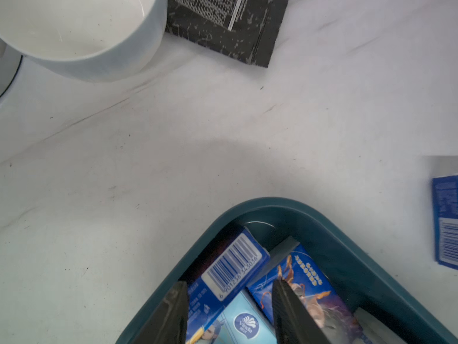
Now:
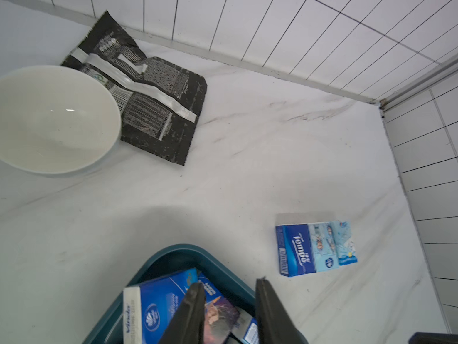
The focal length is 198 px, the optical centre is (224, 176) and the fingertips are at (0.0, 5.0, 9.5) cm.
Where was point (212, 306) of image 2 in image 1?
[314, 304]
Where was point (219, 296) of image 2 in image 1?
[327, 291]
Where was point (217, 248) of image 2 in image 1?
[319, 206]
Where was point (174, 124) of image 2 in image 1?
[251, 1]
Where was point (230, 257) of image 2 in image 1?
[341, 222]
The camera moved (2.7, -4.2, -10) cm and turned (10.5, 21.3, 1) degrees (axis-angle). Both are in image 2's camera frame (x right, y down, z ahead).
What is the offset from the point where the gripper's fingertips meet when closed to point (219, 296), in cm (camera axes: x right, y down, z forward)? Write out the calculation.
Same point in image 1: (327, 291)
Lens distortion: small
With the camera's turn undone = (327, 291) rotated by (-10.5, -21.3, -1) degrees = (255, 326)
Disparity in x = 255 − 219 = 36 px
Pixels from centre = 255 − 224 = 31 px
Depth = (focal length × move right − pixels from centre × move ahead) ÷ disparity = (198 × 2.7 − 31 × (-10)) ÷ 36 = (534.6 − (-310)) ÷ 36 = 844.6 ÷ 36 = 23.5 cm
Right of the camera ≈ -0.7 cm
Down from the camera ≈ 13.4 cm
Offset = (right, down, depth) − fingertips = (-0.7, 13.4, 23.5) − (0.0, 5.0, 9.5) = (-0.7, 8.4, 14.0) cm
If I closed now, would that point be between the fingertips? no
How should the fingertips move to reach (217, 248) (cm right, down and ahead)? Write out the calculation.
Same point in image 1: (319, 206)
Lens distortion: small
With the camera's turn undone = (319, 206) rotated by (-10.5, -21.3, -1) degrees = (242, 239)
Disparity in x = 242 − 217 = 25 px
Pixels from centre = 242 − 224 = 18 px
Depth = (focal length × move right − pixels from centre × move ahead) ÷ disparity = (198 × 2.7 − 18 × (-10)) ÷ 25 = (534.6 − (-180)) ÷ 25 = 714.6 ÷ 25 = 28.6 cm
Right of the camera ≈ -1.0 cm
Down from the camera ≈ 9.8 cm
Offset = (right, down, depth) − fingertips = (-1.0, 9.8, 28.6) − (0.0, 5.0, 9.5) = (-1.0, 4.8, 19.1) cm
If I closed now, would that point be between the fingertips? no
